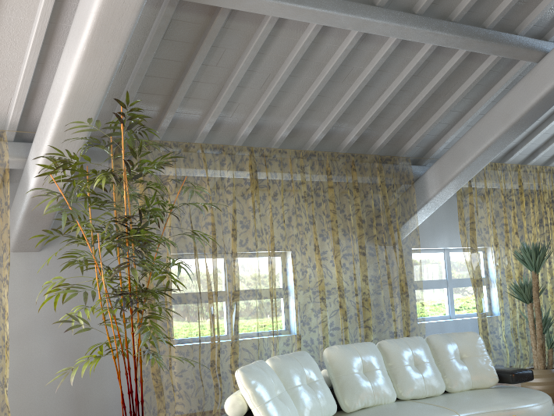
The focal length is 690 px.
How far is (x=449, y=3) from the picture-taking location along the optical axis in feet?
19.6

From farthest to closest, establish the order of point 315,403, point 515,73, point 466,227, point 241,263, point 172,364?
1. point 466,227
2. point 241,263
3. point 172,364
4. point 515,73
5. point 315,403

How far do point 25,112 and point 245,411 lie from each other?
320 cm

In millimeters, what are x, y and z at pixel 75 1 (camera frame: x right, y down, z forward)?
(-1408, -1444, 4750)

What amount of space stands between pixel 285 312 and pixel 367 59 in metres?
5.57

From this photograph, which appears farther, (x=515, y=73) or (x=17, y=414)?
(x=515, y=73)

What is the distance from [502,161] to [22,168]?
585cm

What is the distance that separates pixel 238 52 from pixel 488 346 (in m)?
14.0

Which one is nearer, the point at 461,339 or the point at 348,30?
the point at 461,339

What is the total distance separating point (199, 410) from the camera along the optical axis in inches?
378

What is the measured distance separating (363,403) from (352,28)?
284 cm

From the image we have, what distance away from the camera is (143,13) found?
16.5 ft

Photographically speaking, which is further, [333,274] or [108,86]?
[333,274]

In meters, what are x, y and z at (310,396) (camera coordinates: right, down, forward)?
(0.20, 1.15, 4.23)

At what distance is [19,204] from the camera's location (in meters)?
5.79

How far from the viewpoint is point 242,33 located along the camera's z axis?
5531 millimetres

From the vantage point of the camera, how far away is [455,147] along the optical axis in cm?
751

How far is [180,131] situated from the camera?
6.36 metres

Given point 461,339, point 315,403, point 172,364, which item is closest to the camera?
point 315,403

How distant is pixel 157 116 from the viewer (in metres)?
6.08

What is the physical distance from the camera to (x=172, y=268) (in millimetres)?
11212

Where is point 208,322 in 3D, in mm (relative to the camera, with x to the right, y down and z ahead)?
(-1114, 1867, 11237)

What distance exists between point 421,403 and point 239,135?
3.09 metres
